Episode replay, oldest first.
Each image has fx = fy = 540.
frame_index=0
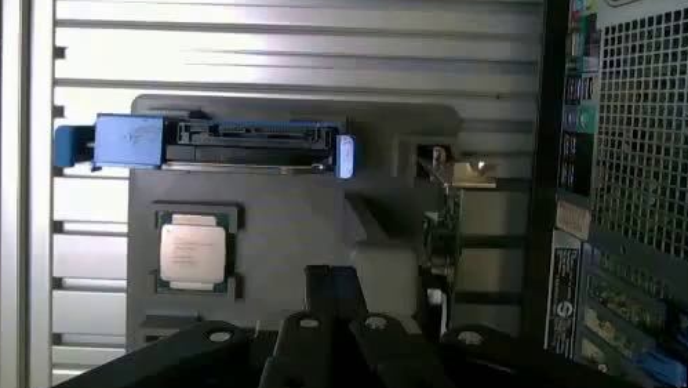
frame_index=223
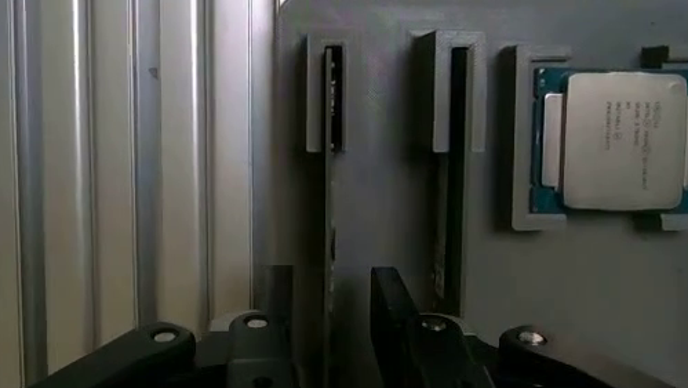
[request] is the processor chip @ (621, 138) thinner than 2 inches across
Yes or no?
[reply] yes
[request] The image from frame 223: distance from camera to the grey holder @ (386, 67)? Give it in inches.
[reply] 7.0 inches
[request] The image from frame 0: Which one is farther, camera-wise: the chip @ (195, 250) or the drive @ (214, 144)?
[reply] the chip
